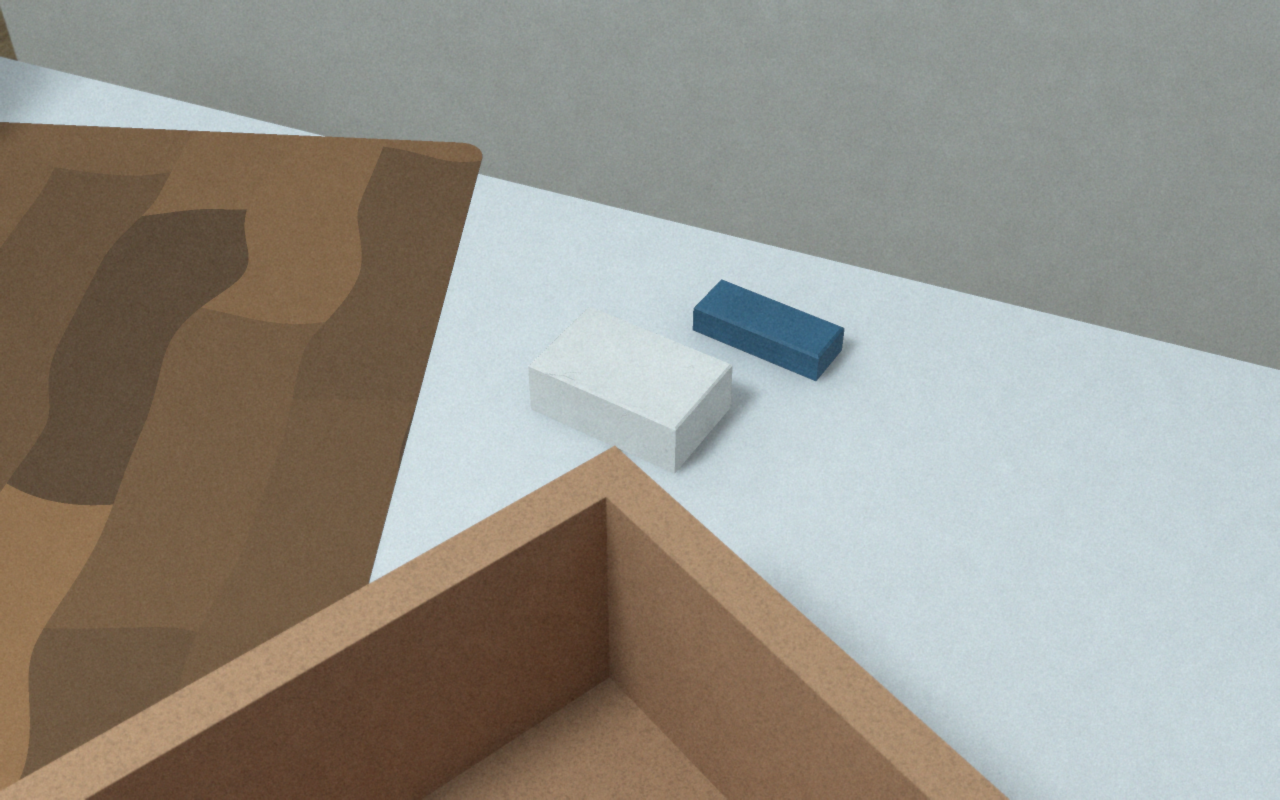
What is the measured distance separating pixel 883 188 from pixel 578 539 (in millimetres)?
476

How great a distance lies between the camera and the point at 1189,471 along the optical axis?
1.553 ft

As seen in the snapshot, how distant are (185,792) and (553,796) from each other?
0.099 metres

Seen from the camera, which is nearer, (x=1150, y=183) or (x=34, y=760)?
(x=34, y=760)

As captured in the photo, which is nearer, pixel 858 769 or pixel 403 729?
pixel 858 769

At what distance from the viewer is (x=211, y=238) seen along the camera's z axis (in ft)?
1.834

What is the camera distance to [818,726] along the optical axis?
1.073 ft

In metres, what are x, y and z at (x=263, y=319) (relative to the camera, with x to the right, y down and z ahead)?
(-0.131, -0.028, 0.525)

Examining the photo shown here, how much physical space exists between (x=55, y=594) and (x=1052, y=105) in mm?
509

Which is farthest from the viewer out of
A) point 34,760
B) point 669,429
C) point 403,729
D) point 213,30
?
point 213,30

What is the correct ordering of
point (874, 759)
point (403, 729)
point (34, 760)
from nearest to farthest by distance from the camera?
point (874, 759), point (403, 729), point (34, 760)

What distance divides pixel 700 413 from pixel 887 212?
367mm

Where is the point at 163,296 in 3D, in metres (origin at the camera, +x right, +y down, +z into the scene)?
(-0.169, -0.037, 0.535)

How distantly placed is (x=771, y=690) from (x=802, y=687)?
1.4 cm

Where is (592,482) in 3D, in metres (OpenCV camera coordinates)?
(-0.012, 0.020, 0.366)

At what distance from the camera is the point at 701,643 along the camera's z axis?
35.6 centimetres

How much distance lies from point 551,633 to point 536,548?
3.5 centimetres

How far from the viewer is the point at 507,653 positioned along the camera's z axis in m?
0.373

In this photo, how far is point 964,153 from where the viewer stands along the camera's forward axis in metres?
0.763

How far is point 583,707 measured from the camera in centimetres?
40.5

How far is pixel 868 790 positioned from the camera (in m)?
0.322

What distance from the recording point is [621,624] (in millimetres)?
389

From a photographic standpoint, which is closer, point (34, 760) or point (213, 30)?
point (34, 760)
